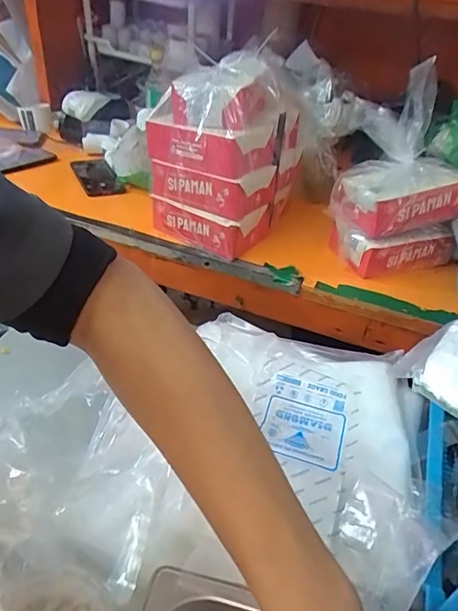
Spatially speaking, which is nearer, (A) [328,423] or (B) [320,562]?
(B) [320,562]

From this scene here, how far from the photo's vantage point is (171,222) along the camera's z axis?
2.638ft

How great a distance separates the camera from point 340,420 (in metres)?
0.491

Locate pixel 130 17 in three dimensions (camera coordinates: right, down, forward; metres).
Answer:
(-0.258, -0.755, 1.247)

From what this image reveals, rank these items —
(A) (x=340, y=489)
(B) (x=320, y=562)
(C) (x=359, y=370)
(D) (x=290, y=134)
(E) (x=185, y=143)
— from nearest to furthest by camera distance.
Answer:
1. (B) (x=320, y=562)
2. (A) (x=340, y=489)
3. (C) (x=359, y=370)
4. (E) (x=185, y=143)
5. (D) (x=290, y=134)

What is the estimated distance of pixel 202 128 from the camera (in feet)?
2.373

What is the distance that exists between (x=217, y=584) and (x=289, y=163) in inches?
27.08

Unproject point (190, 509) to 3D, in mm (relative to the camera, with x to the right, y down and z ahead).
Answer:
(-32, 172, 402)

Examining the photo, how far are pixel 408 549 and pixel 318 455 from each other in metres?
0.107

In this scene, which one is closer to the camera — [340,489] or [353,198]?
[340,489]

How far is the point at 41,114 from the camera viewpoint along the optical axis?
3.852 feet

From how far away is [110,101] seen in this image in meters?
1.258

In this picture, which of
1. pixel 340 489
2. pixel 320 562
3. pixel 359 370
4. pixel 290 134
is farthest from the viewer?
pixel 290 134

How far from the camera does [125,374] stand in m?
0.269

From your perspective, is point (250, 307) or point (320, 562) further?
point (250, 307)

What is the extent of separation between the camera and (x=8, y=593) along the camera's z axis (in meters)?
0.284

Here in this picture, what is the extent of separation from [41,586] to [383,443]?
13.06 inches

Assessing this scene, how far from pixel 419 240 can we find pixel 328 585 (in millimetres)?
636

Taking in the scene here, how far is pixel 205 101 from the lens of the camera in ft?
2.341

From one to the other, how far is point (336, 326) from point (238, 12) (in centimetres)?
91.8

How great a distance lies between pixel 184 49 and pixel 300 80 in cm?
29.5

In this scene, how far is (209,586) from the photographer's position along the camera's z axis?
312 millimetres

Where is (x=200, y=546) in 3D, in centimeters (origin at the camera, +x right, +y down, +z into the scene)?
(-2.3, 19.5, 38.4)
